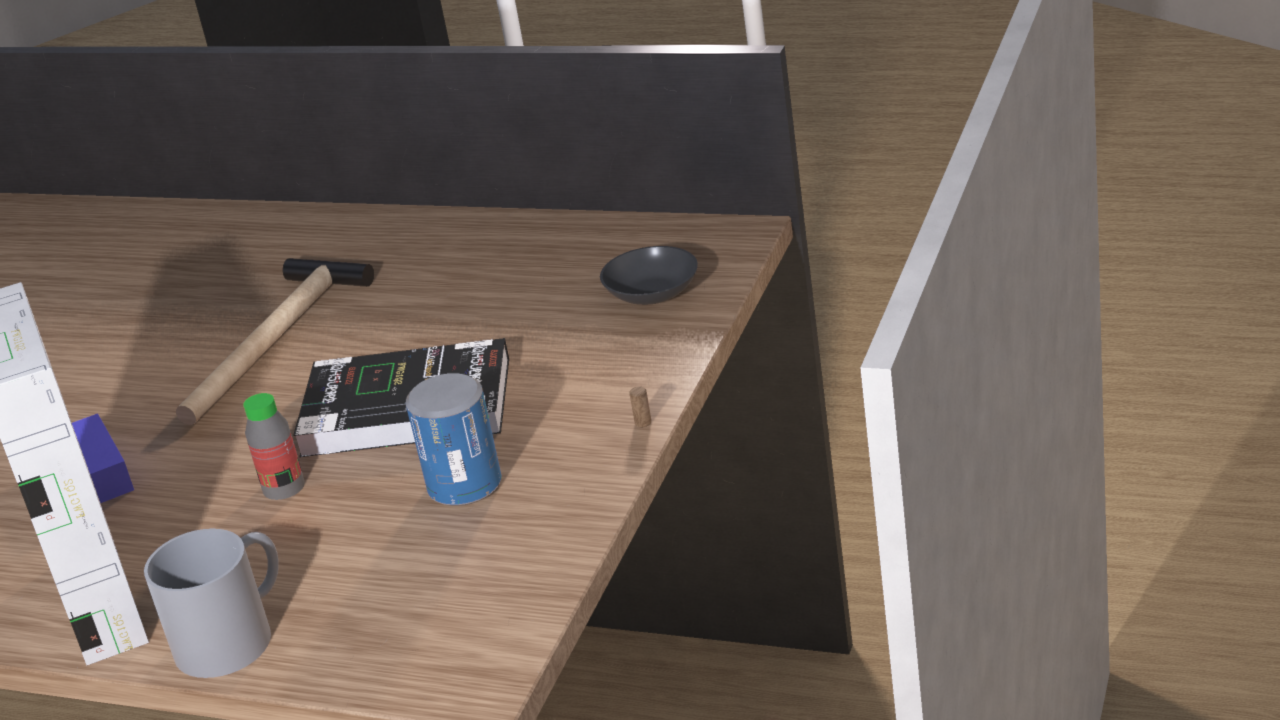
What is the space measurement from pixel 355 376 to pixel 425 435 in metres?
0.251

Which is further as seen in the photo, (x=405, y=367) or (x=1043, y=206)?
(x=405, y=367)

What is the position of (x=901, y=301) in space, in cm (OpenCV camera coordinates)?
(18.0, -4.0, 135.0)

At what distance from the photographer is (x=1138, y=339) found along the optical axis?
3198 millimetres

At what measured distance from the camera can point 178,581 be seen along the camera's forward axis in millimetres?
1760

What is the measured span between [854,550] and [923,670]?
1.410m

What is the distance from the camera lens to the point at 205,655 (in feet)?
5.619

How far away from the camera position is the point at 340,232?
243.6 cm

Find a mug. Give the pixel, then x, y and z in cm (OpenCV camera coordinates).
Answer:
(216,609), at (-36.5, 21.5, 169.2)

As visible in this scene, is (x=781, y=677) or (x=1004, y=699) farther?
(x=781, y=677)

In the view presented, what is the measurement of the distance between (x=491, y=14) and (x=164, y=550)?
3.289 meters

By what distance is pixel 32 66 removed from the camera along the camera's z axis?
255.1 centimetres

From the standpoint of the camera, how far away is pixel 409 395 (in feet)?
6.133

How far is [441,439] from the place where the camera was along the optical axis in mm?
1850

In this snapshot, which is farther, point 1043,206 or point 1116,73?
point 1116,73

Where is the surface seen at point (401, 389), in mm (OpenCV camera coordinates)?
(-248, 31, 2042)

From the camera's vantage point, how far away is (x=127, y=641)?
1771 mm

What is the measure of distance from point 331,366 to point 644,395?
1.215ft

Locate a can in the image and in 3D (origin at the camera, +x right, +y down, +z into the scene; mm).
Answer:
(454, 439), at (-175, 75, 1850)
